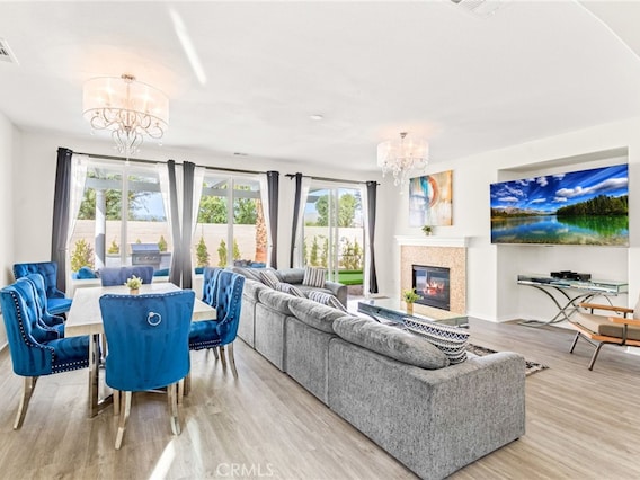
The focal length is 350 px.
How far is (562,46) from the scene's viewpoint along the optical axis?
2778 millimetres

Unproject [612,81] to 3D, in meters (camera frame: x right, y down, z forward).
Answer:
(2.73, -1.48, 3.41)

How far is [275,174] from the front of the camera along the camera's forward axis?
6.79m

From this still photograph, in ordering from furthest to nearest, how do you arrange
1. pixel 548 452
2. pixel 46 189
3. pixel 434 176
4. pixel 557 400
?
pixel 434 176, pixel 46 189, pixel 557 400, pixel 548 452

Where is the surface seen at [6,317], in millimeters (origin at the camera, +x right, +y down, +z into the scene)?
(-2132, 524, 2319)

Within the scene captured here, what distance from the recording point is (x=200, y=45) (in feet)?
8.79

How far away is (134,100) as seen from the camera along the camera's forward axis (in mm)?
3097

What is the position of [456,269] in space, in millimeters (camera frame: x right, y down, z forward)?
(2503, 547, 6584)

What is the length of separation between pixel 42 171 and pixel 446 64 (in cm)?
558

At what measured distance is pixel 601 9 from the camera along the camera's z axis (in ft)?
5.77

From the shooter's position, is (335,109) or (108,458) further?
(335,109)

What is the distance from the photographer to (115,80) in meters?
2.99

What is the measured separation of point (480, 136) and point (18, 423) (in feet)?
19.6

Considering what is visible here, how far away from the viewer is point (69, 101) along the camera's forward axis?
3.81m

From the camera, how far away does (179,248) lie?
590cm

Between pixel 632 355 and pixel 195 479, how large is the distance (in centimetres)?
500

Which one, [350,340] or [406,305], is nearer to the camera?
[350,340]

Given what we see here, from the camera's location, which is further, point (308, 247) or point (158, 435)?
point (308, 247)

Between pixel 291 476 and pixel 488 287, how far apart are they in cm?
511

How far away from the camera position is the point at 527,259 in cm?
621

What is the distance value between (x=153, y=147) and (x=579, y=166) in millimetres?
6711

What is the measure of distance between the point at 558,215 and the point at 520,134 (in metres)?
1.28

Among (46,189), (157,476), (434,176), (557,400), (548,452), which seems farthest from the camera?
(434,176)
